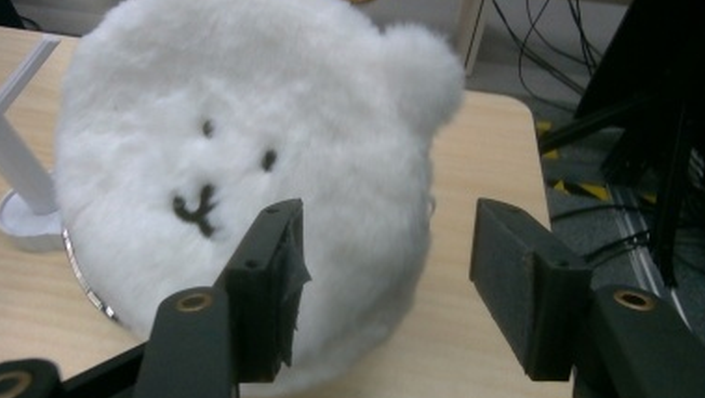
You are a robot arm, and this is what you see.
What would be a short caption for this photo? Gripper above a fluffy white bear face
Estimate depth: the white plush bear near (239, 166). The white plush bear near (239, 166) lies at roughly 13.1cm from the camera.
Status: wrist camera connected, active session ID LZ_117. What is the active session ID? The active session ID is LZ_117.
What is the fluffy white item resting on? It is resting on a light wooden table.
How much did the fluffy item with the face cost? I can't tell its price from the photo.
